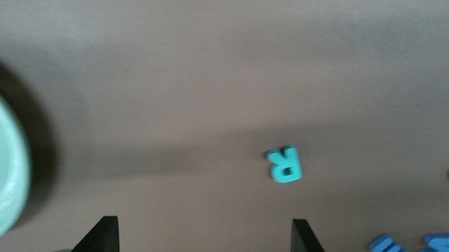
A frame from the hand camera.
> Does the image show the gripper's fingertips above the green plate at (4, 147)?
No.
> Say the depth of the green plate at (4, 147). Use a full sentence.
In this image, the depth of the green plate is roughly 261mm.
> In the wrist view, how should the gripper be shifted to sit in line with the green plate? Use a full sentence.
The alignment correction needed for the green plate in the tool frame is 188mm to the left and 31mm up.
